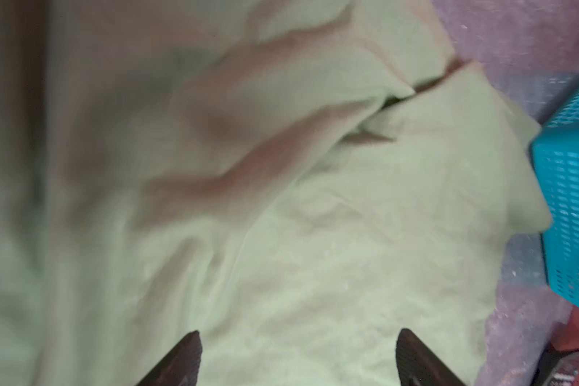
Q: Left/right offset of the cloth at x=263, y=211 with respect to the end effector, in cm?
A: 2.5 to the left
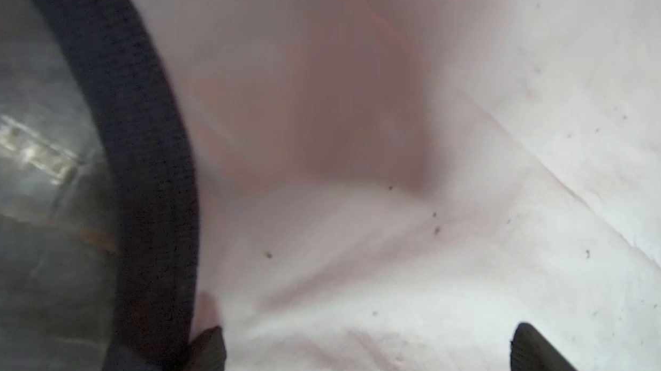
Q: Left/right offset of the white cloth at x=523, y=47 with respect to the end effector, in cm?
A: 5.1 to the right
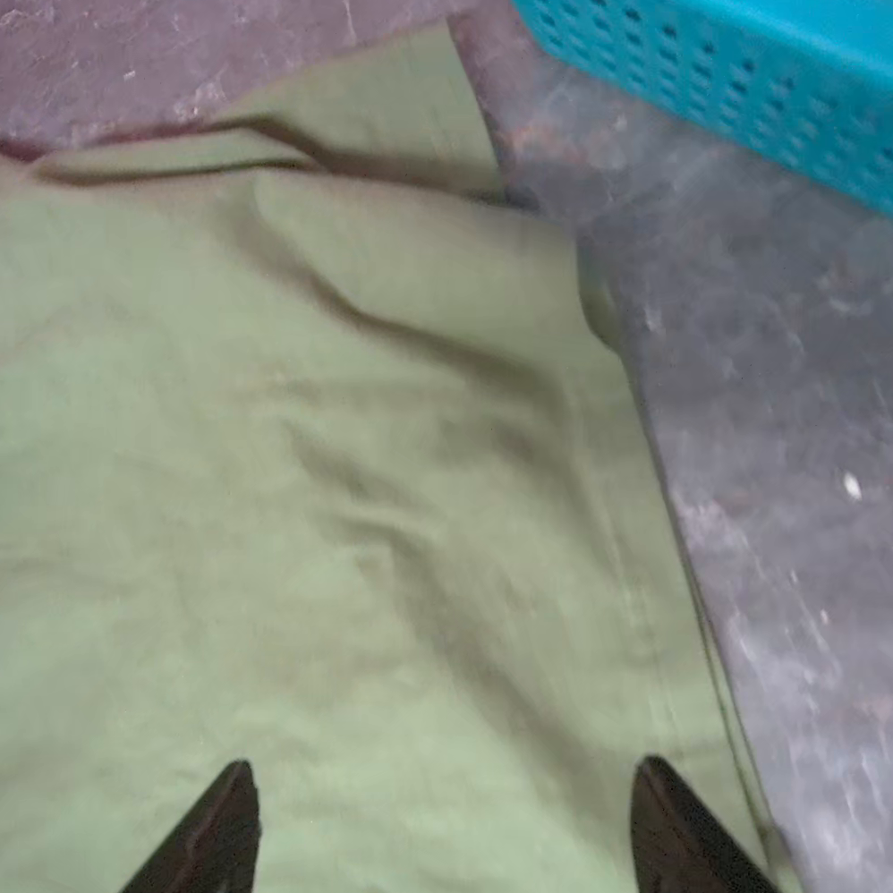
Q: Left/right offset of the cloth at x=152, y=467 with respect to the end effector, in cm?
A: 11.7 to the left
